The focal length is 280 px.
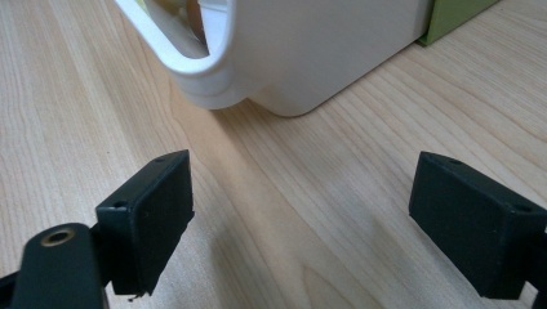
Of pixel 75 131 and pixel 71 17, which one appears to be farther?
pixel 71 17

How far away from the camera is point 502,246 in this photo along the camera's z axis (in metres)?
0.062

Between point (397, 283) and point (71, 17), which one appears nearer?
point (397, 283)

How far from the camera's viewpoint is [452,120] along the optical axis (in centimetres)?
14.0

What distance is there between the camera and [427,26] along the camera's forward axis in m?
0.155

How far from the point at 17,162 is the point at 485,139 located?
22.7 centimetres

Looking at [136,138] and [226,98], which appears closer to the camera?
[226,98]

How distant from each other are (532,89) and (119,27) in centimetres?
25.1

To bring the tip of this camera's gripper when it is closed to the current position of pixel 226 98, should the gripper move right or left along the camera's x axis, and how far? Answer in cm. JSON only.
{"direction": "left", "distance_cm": 2.5}

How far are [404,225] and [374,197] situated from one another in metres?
0.016

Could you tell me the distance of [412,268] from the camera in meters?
0.106

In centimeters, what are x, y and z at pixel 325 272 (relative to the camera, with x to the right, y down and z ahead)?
(2.0, 4.5, 10.6)

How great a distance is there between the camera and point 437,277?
10.4 cm

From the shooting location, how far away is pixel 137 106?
5.96 inches

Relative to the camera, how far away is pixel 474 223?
70mm

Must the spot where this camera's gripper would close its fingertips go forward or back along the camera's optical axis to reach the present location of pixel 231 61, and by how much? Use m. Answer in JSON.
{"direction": "back", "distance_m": 0.031}

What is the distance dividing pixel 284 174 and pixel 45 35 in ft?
0.624

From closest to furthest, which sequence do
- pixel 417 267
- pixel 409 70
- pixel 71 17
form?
pixel 417 267, pixel 409 70, pixel 71 17

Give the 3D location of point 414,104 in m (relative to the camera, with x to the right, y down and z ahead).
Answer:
(0.074, -0.026, 0.146)

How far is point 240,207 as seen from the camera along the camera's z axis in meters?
0.120

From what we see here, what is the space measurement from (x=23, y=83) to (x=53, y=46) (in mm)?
32

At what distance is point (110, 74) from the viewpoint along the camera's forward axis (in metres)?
0.165

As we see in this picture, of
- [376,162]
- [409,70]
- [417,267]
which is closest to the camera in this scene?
[417,267]

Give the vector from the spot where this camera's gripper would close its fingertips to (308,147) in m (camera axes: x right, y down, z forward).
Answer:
(0.008, -0.010, 0.022)

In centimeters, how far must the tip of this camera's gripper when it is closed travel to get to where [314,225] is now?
2.4

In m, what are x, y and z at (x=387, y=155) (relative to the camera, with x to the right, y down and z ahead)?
(0.054, 0.000, 0.131)
